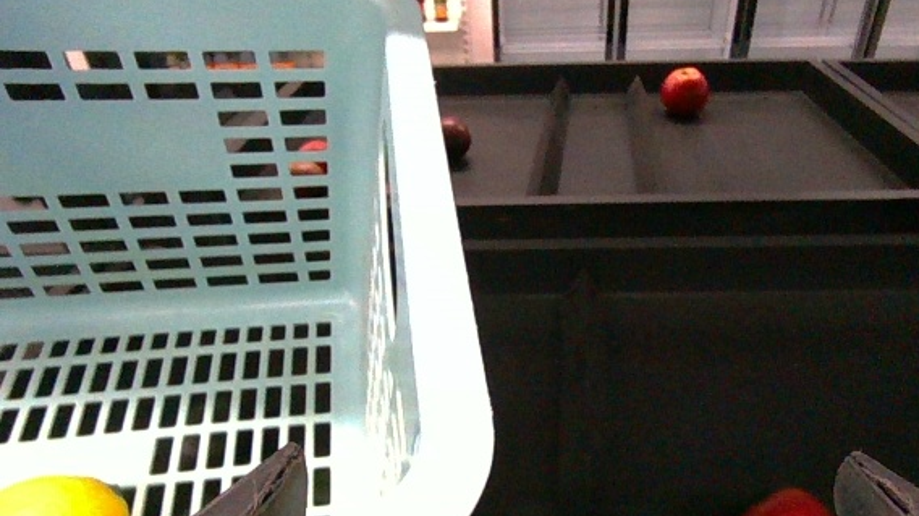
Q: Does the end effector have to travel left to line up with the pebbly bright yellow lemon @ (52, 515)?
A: Yes
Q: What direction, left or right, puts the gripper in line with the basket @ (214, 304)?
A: Left
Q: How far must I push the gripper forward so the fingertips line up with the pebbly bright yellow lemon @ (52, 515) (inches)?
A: Roughly 4.5in
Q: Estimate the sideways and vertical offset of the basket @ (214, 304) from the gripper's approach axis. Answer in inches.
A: Left 7.9in / down 4.7in
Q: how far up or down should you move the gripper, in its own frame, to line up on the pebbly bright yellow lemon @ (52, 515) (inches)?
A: Down 5.1in
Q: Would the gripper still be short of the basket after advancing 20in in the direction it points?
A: No
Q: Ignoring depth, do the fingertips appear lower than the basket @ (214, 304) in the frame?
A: Yes
